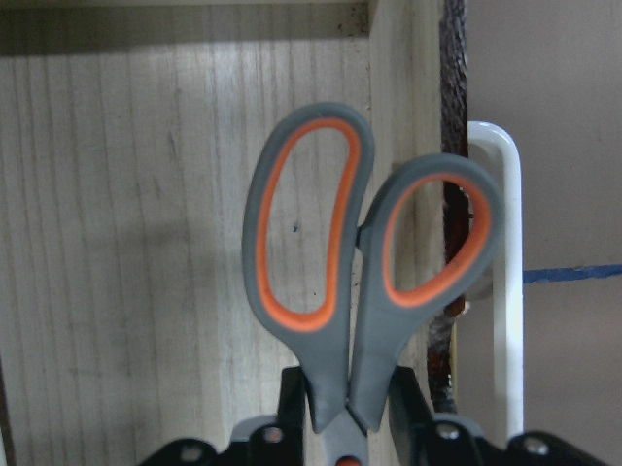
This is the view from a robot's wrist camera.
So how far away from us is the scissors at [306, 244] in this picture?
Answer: 21.5 cm
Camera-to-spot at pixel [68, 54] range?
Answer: 20.0 cm
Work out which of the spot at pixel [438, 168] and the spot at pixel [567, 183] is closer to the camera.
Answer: The spot at pixel [438, 168]
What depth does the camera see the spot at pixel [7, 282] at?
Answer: 20.8 cm
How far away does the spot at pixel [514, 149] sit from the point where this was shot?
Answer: 18.0 cm
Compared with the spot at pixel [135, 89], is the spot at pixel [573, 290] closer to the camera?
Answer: No
